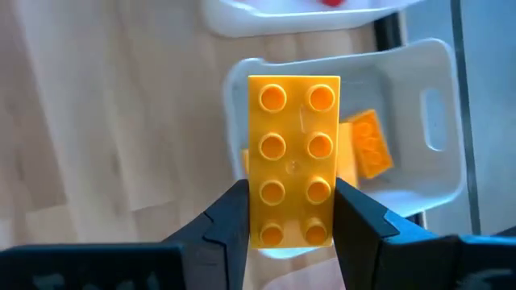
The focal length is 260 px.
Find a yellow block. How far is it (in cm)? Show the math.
Location: (293, 100)
Endpoints: (294, 76), (294, 246)
Apparent size = 246 - 76 = 170 px
Physical size ≈ 6.0 cm
Distance = focal length · physical size / apparent size = 260 · 6.0 / 170 = 9.2 cm
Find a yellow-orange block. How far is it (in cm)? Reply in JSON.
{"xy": [347, 165], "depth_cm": 24.2}
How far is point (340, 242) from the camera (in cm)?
8.4
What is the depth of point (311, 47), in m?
0.266
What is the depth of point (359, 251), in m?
0.072
